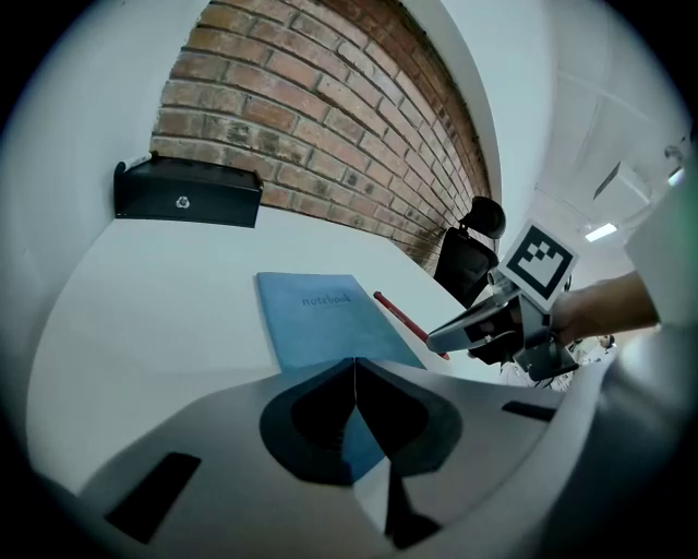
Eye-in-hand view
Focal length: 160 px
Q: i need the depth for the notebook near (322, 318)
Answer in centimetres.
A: 17.3 centimetres
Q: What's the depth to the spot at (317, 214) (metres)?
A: 0.479 metres
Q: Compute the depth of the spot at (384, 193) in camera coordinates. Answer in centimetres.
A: 56.1 centimetres
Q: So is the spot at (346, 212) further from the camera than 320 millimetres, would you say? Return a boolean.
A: true
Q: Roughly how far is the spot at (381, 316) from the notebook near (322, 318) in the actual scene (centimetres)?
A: 9.0 centimetres
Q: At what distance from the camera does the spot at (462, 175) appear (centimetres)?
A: 74.0 centimetres
